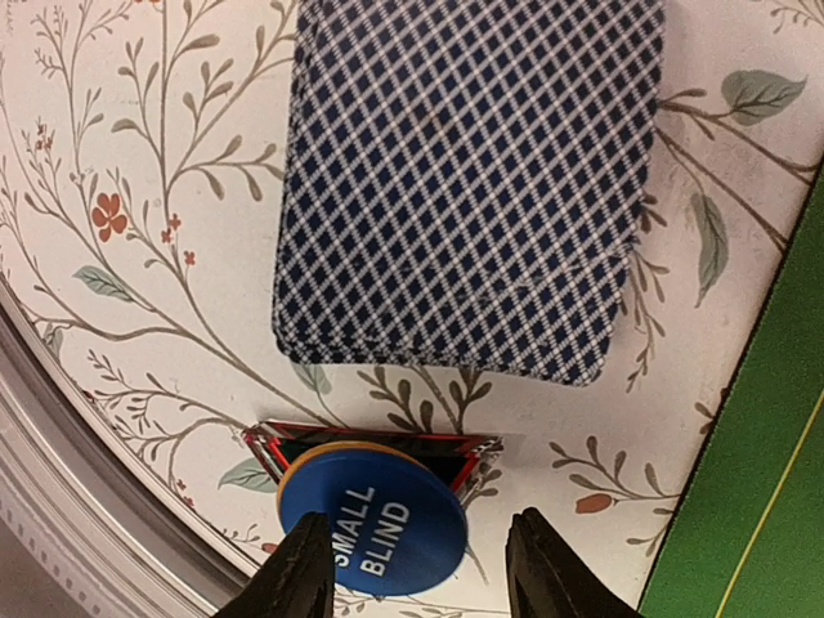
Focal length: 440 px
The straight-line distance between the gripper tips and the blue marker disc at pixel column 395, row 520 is 0.9 cm.
